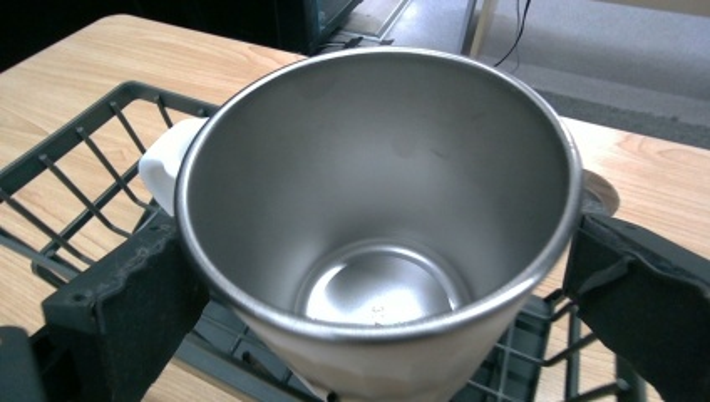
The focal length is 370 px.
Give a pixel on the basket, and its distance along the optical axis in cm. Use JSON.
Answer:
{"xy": [76, 168], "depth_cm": 29.4}

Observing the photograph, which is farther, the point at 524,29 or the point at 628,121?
the point at 524,29

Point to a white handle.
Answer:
[163,168]

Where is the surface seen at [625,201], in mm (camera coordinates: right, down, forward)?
(196, 1, 261)

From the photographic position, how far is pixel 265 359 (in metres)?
0.17

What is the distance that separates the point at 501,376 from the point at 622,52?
6.669 ft

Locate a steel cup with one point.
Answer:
[377,210]

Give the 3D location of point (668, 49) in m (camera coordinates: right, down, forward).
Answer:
(1.433, -0.689, 1.648)

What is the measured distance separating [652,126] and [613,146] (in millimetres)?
1389

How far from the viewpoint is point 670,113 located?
138.1 centimetres

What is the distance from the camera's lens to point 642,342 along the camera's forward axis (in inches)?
2.69

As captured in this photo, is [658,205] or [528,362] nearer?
[528,362]

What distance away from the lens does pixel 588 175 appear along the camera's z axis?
0.28 metres

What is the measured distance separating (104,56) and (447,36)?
1614mm

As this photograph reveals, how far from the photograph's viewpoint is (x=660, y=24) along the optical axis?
1.79 m

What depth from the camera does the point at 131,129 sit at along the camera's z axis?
0.19 m

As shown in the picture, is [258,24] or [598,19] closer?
[258,24]

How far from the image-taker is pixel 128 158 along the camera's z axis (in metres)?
0.30

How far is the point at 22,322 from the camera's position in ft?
0.71

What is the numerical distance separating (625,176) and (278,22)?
1.34 meters
